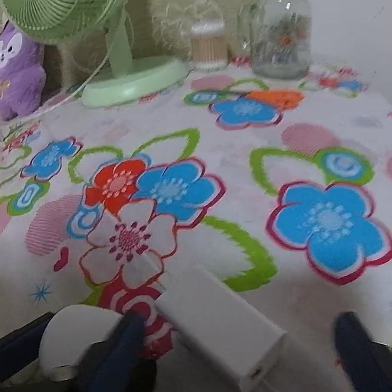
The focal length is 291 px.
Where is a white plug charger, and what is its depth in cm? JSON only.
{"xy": [228, 340], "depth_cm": 9.6}
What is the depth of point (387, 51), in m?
0.403
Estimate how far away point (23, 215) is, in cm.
20.2
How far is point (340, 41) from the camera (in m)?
0.404
